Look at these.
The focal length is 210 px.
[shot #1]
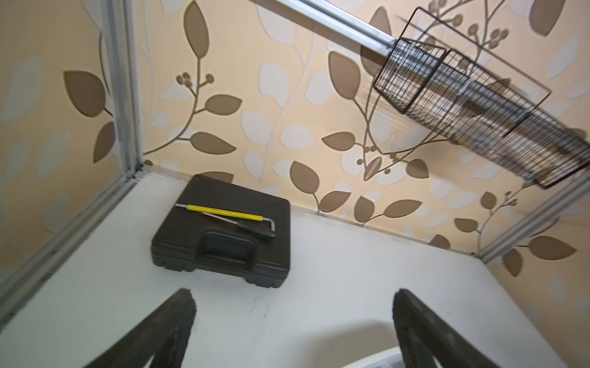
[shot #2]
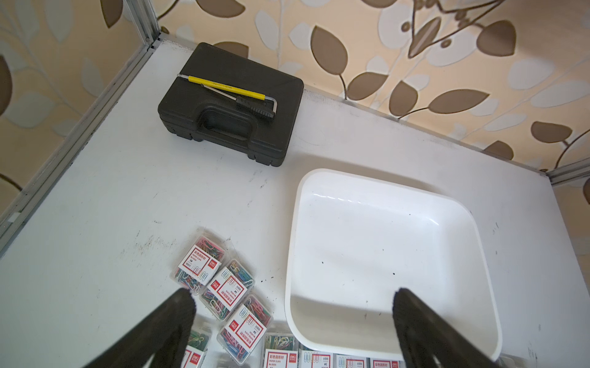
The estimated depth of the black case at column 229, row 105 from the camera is 38 cm.
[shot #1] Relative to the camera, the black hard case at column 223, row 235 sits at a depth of 37 cm.
